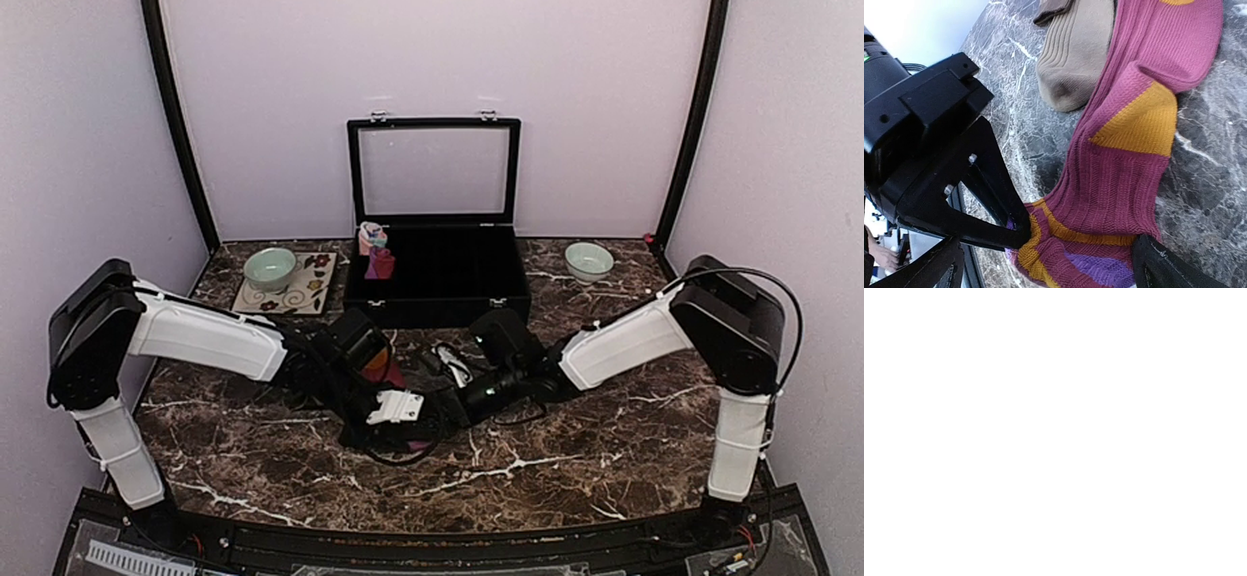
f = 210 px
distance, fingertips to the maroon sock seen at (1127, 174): 54 millimetres
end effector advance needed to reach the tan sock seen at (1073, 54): 110 millimetres
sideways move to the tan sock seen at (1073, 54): 19 millimetres to the right
